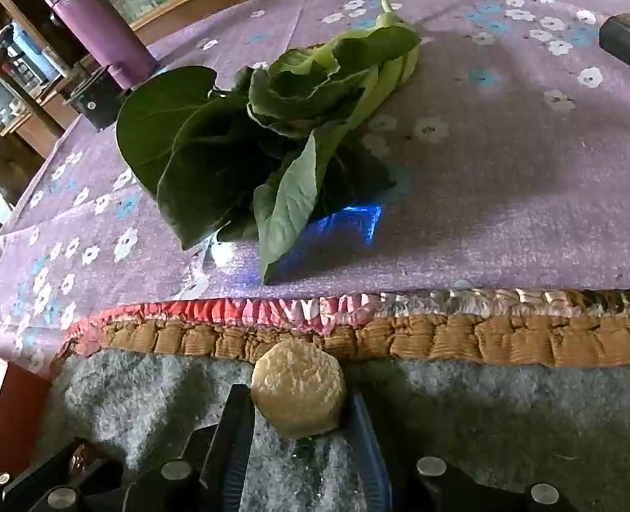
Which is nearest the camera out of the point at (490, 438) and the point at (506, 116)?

the point at (490, 438)

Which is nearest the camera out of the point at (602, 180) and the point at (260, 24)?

the point at (602, 180)

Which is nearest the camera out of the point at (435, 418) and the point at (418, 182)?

the point at (435, 418)

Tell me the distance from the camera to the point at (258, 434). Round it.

12 cm

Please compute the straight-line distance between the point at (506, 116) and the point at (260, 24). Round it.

33 cm

